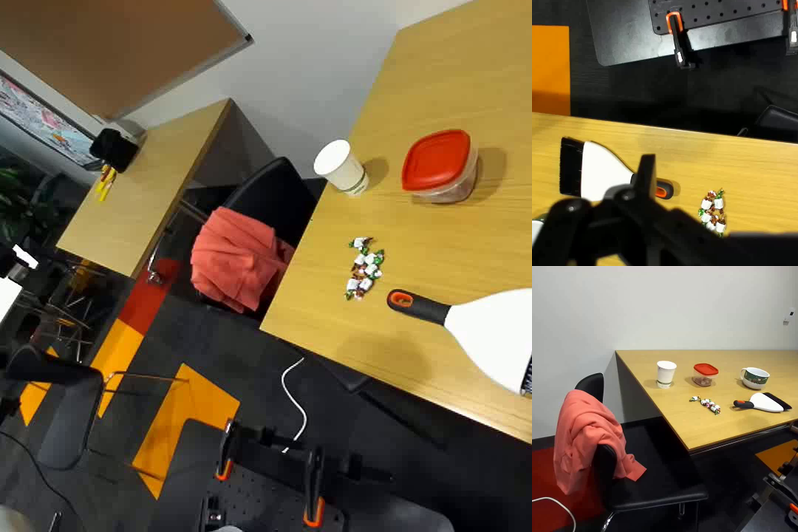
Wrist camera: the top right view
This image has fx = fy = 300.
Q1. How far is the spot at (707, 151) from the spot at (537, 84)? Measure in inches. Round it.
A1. 56 inches

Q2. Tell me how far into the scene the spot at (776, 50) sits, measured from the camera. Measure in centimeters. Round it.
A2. 129 centimeters

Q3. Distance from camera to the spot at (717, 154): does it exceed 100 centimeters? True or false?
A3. False

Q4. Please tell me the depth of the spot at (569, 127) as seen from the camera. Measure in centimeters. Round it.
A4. 73 centimeters

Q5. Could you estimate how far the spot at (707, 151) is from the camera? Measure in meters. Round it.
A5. 0.65 meters

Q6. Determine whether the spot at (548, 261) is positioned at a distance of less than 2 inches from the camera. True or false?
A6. False

